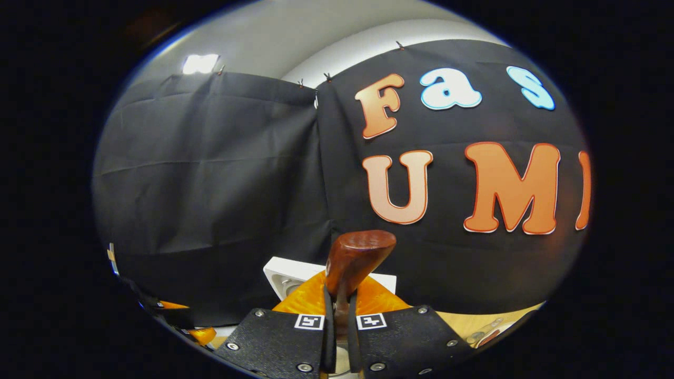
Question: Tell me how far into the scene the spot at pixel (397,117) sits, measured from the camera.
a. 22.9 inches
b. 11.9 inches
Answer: a

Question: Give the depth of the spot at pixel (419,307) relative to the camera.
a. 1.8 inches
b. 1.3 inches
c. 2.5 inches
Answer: c

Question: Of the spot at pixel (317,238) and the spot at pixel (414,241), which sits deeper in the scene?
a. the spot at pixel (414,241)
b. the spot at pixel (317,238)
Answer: b

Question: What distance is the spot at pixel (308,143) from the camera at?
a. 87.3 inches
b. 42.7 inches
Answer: b

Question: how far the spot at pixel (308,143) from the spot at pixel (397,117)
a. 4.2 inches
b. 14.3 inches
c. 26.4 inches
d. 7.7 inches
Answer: c

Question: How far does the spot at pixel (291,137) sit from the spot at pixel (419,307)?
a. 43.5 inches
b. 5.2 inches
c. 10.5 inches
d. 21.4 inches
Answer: a

